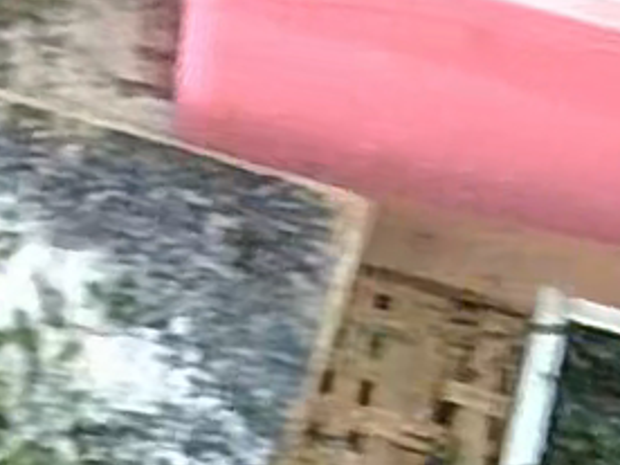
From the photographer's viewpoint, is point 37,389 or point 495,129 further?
point 495,129

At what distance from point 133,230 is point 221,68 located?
87mm

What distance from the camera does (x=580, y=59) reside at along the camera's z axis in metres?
0.514

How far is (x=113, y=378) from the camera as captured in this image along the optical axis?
1.578 feet

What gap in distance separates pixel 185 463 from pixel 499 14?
19.9cm

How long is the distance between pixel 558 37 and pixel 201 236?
5.91 inches

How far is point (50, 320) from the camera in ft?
1.603

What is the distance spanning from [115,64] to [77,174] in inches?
5.67

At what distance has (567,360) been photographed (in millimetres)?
500

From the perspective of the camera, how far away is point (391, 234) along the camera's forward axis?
533 mm

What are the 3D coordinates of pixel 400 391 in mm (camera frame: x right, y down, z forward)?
(34, 60, 518)

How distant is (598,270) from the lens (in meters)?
0.539

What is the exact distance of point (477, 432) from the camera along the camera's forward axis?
1.658 feet

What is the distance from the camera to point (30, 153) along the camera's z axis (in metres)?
0.520

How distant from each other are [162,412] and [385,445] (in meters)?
0.084

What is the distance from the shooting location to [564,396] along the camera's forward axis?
19.51 inches

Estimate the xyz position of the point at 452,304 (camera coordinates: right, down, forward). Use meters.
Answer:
(0.054, 0.027, 0.533)

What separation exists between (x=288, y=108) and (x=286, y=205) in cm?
6.1

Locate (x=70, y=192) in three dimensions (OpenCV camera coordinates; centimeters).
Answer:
(-9.1, -1.5, 51.5)

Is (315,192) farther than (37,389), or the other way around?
(315,192)
